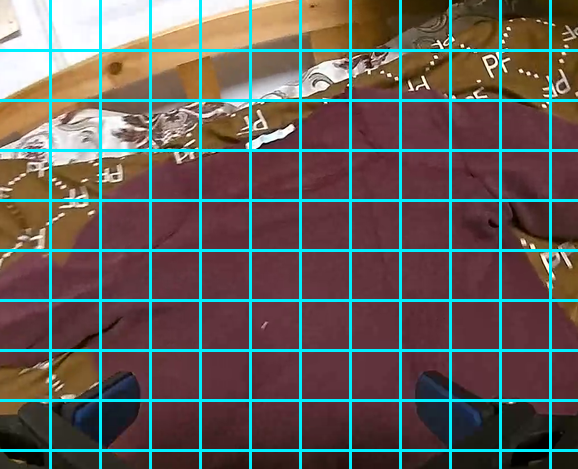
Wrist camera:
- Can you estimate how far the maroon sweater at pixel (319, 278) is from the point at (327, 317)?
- 4.0 cm
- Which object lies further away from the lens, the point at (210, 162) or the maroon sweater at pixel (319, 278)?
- the point at (210, 162)
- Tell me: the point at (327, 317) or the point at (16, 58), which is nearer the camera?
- the point at (327, 317)
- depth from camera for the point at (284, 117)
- 48.1 cm
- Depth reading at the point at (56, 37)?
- 54.7 cm
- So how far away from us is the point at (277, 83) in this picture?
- 62.4 cm
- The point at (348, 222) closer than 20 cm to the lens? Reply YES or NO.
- NO
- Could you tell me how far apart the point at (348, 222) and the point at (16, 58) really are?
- 58.8 cm
